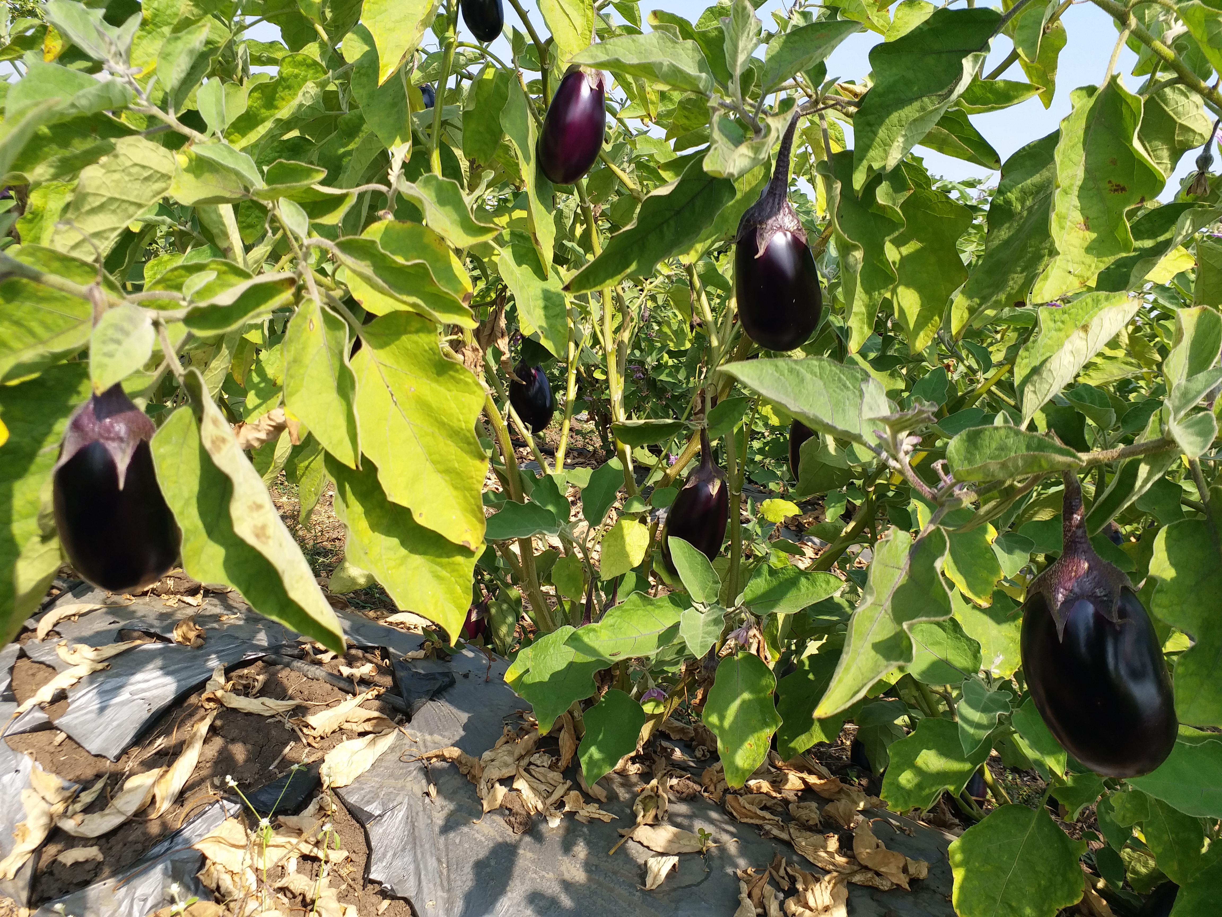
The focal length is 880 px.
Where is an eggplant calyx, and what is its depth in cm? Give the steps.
Pixel: (1078, 567)
Edges: (1063, 638), (1068, 471)
Apparent size = √((1068 − 1063)² + (638 − 471)²) = 167 px
Real size ≈ 9.5 cm
Depth = focal length × real size / apparent size = 880 × 9.5 / 167 = 50.1 cm
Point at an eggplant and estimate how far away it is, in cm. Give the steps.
Pixel: (1095, 659)
Edges: (1066, 473), (1127, 777)
Apparent size = √((1127 − 1066)² + (777 − 473)²) = 310 px
Real size ≈ 17.3 cm
Depth = focal length × real size / apparent size = 880 × 17.3 / 310 = 49.1 cm
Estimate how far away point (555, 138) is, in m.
0.68
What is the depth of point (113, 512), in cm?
40.0
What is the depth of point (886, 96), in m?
0.52
